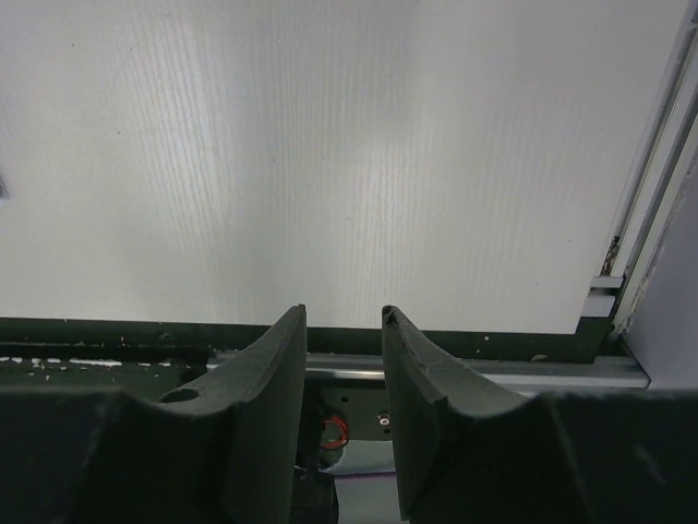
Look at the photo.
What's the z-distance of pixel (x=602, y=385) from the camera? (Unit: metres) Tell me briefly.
The camera is separated from pixel (x=602, y=385) by 0.372 metres.
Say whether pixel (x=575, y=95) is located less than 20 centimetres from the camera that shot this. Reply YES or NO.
NO
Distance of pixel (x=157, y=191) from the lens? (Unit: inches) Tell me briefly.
The camera sees pixel (x=157, y=191) at a depth of 11.6 inches.
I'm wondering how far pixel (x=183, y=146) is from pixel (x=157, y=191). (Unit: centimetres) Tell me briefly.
A string stretched from pixel (x=157, y=191) to pixel (x=183, y=146) would measure 4.0 centimetres.
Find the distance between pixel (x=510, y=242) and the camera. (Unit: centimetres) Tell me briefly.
Pixel (x=510, y=242) appears at a camera distance of 30.5 centimetres.
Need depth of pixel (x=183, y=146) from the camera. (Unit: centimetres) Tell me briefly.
In camera coordinates, pixel (x=183, y=146) has a depth of 27.9 centimetres.
